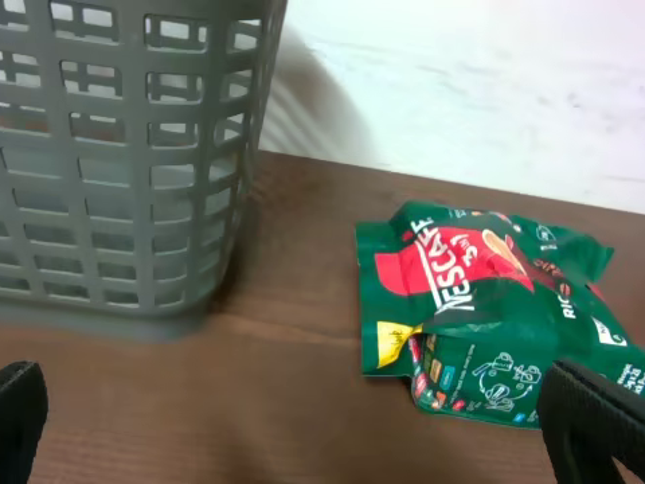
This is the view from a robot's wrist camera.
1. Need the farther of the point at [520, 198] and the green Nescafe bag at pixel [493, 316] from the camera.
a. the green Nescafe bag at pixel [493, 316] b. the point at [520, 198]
b
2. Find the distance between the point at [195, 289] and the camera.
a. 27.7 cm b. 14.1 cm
a
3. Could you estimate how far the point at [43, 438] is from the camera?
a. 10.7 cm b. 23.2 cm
b
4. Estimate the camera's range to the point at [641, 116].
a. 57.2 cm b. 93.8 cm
a
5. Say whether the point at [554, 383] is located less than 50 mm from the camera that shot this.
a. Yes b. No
b
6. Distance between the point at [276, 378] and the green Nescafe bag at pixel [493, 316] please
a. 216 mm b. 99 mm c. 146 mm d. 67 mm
c
